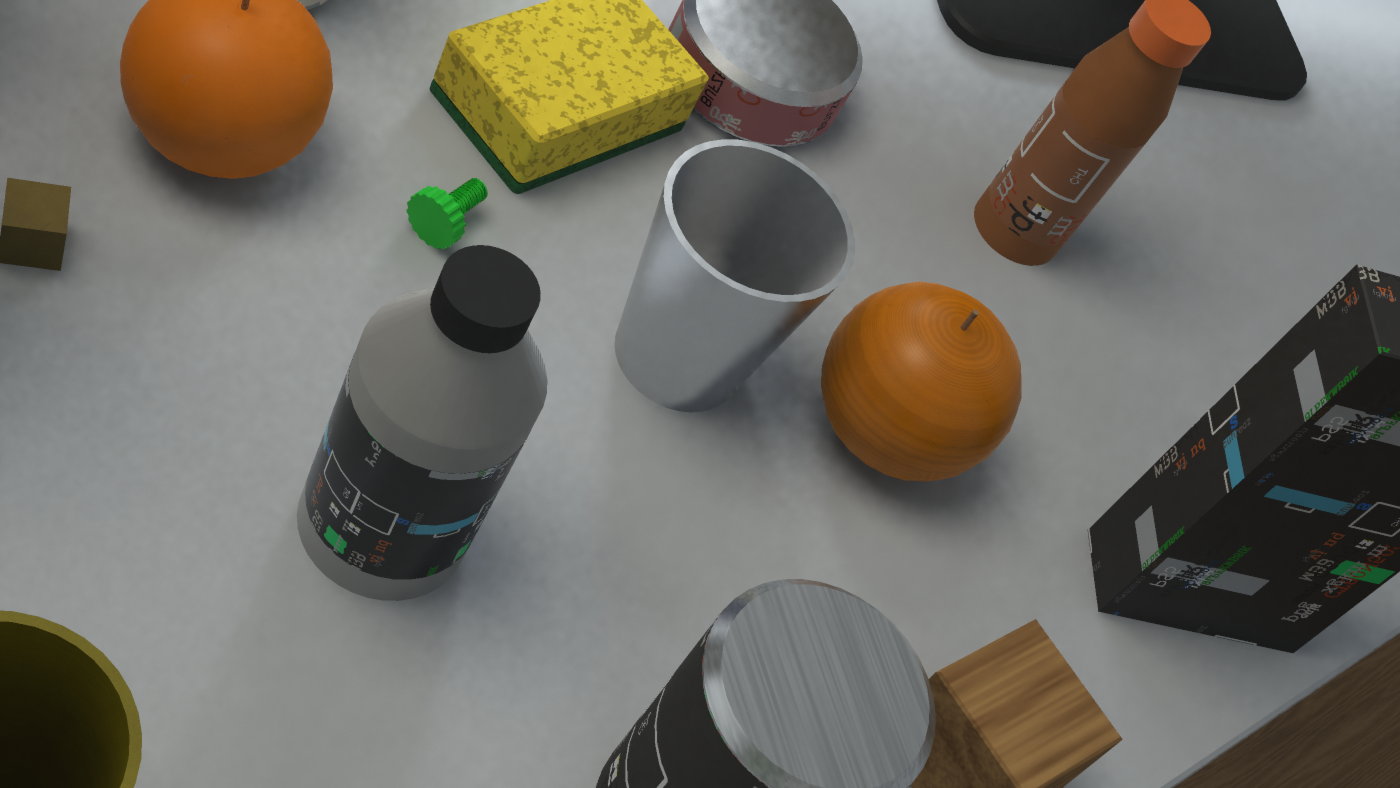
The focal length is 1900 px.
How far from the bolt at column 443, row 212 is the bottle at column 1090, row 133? Approximately 27.3 cm.
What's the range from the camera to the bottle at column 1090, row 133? Approximately 79.1 cm.
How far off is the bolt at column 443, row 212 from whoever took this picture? Approximately 71.9 cm.
